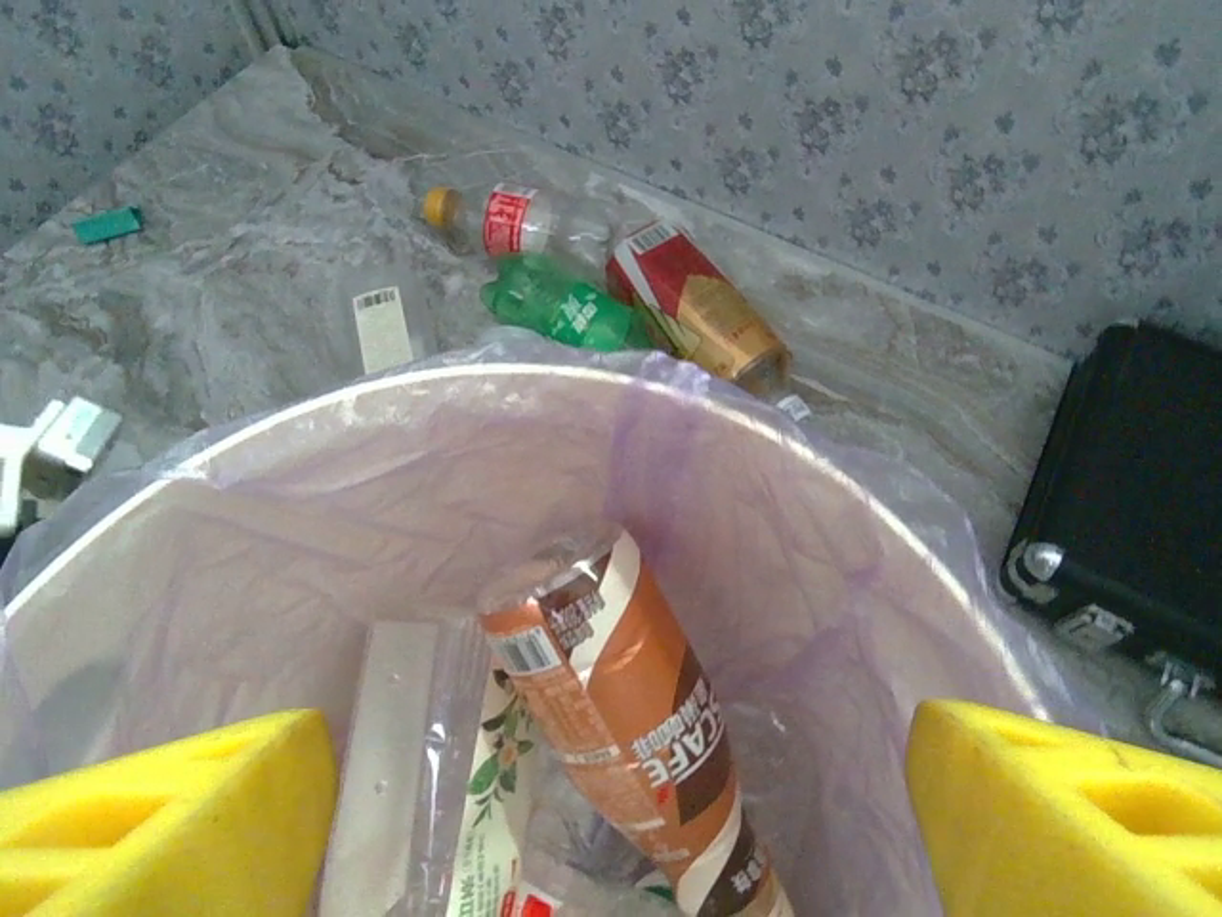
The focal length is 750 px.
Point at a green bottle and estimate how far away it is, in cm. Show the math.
Pixel: (531, 295)
Opposite edges: (497, 280), (648, 332)
Span in the image = sqrt((648 - 497)^2 + (332 - 280)^2) = 160 px
Physical span: about 11.9 cm
Distance = focal length * physical span / span in the image = 750 * 11.9 / 160 = 55.8 cm
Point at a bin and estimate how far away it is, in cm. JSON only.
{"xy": [218, 600], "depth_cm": 22.7}
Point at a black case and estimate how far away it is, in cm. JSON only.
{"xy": [1114, 554], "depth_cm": 41.1}
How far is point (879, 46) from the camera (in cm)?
47.1
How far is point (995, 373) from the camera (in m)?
0.549
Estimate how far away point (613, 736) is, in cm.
22.7
